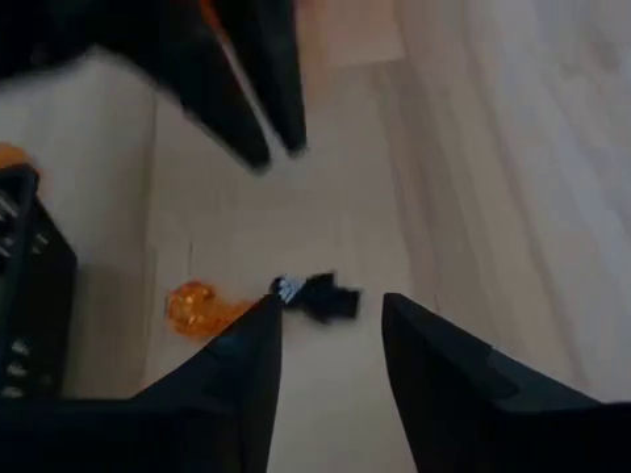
Check whether the distance from the camera to the surface at (338,371) is below 9 cm.
=> no
Check whether the distance from the camera to the surface at (65,272) is below 20 cm.
=> yes
Check whether the distance from the camera to the surface at (183,268) is below 8 cm.
=> no
Check whether the distance from the camera to the surface at (178,166) is below 30 cm.
=> yes
Check whether the distance from the camera to the surface at (221,90) is below 22 cm.
=> yes
Check whether the distance from the camera to the surface at (523,306) is below 25 cm.
=> yes
Depth reading at the surface at (388,29) in cm? Roughly is fine.
=> The surface at (388,29) sits about 24 cm away.
Now find how far the surface at (338,371) is from the surface at (221,90). Answer in cm. Roughly is fine.
=> It comes to 11 cm.
